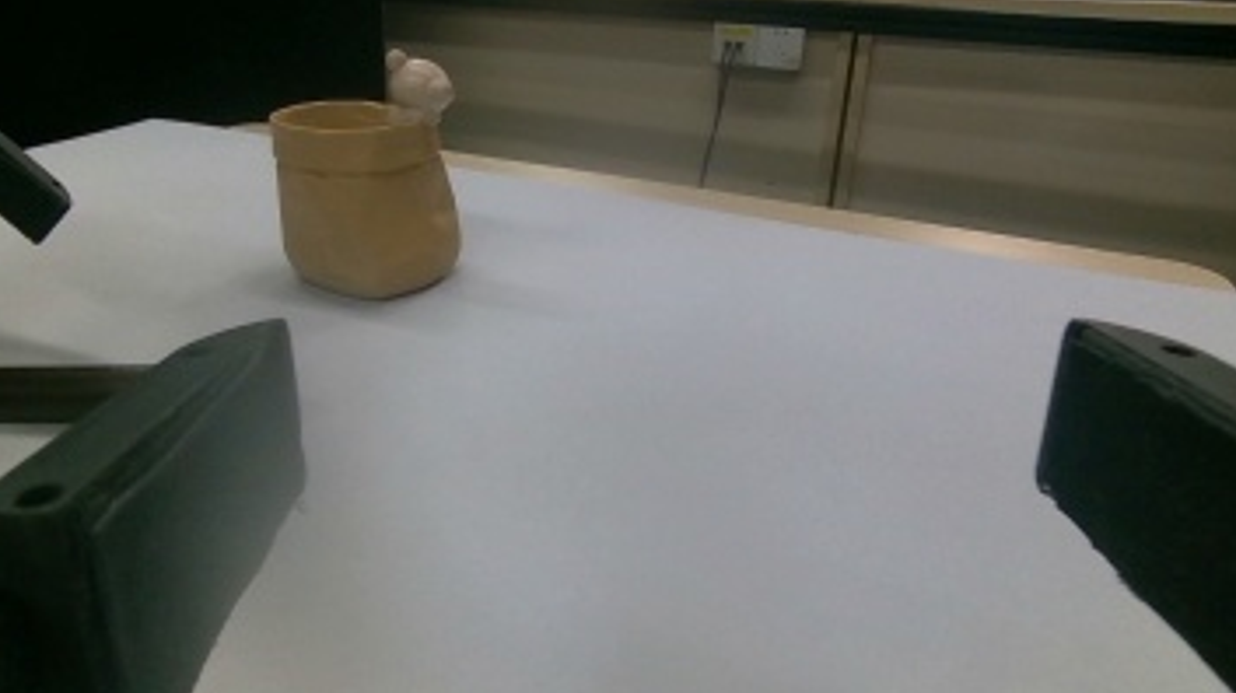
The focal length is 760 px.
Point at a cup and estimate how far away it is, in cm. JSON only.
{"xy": [365, 201], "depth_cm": 32.8}
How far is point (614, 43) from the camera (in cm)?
155.9
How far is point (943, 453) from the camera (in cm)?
25.1
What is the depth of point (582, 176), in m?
0.601
